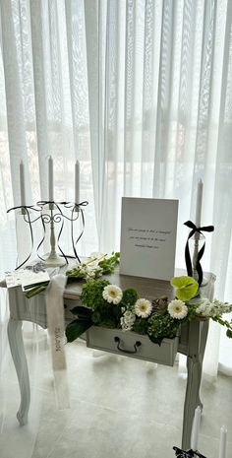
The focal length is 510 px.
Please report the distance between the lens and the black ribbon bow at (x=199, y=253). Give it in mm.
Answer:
About 2592 millimeters
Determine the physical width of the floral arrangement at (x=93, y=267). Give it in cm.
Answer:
About 12.6 centimeters
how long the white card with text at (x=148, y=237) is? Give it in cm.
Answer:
About 40.3 centimeters
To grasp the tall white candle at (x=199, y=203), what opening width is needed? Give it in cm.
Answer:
About 2.5 centimeters
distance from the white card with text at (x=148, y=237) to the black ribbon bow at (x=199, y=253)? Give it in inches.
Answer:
About 10.6 inches
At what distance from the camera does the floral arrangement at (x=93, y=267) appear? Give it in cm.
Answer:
About 273.9 centimeters
